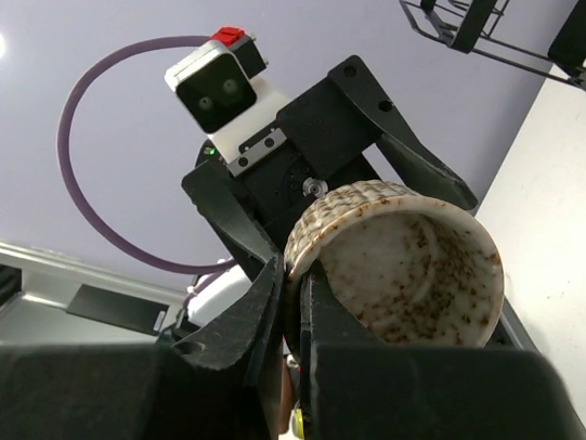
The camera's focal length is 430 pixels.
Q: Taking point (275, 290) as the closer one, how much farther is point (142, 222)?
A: about 704 millimeters
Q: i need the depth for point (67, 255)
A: about 875 millimeters
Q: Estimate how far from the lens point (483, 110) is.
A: about 700 millimeters
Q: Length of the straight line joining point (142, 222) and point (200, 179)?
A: about 617 millimeters
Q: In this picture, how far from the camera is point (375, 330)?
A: about 168 millimeters
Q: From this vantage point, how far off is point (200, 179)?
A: about 244 millimeters
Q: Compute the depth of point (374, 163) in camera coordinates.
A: about 750 millimeters
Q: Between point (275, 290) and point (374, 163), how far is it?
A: about 667 millimeters
